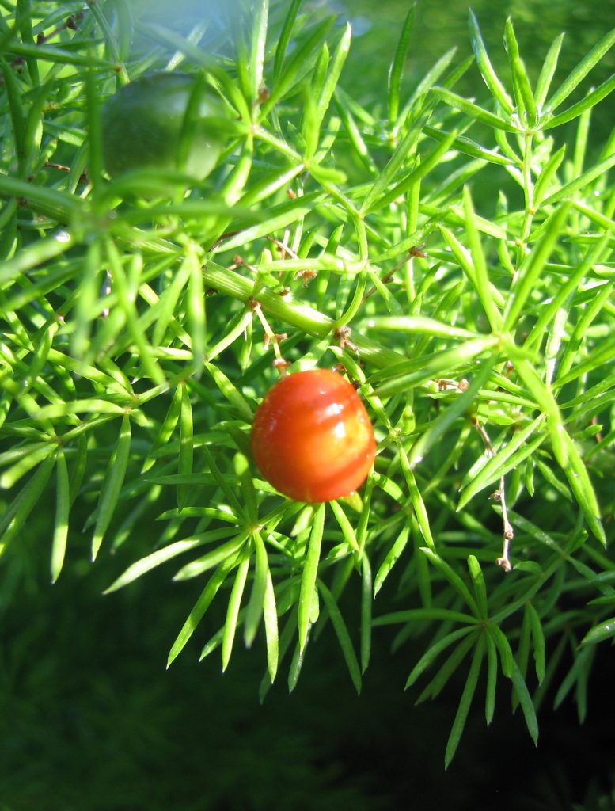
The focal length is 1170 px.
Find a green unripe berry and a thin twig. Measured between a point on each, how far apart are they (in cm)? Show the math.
Green unripe berry: pixel (162, 127), depth ≈ 8.1 cm
Thin twig: pixel (502, 500), depth ≈ 9.7 cm
Gap in the image plane ≈ 3.8 cm
Depth gap = 9.7 − 8.1 = 1.6 cm
Total distance = √(gap in the image plane² + depth gap²) = √(3.8² + 1.6²) = 4.1 cm
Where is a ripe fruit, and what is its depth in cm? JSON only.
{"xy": [313, 437], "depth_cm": 8.4}
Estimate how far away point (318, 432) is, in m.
0.084
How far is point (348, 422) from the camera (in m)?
0.085
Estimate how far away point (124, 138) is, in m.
0.082
